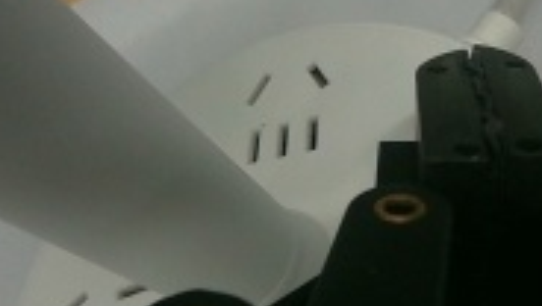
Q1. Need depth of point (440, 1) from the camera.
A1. About 17.0 centimetres.

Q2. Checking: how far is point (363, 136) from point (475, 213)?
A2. About 4.8 centimetres.

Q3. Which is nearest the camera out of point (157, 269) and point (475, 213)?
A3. Point (475, 213).

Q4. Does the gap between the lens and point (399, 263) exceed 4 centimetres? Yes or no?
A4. Yes.

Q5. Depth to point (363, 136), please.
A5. About 12.2 centimetres.

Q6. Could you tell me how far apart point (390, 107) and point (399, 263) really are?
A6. About 6.3 centimetres.

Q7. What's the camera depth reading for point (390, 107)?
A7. About 12.2 centimetres.

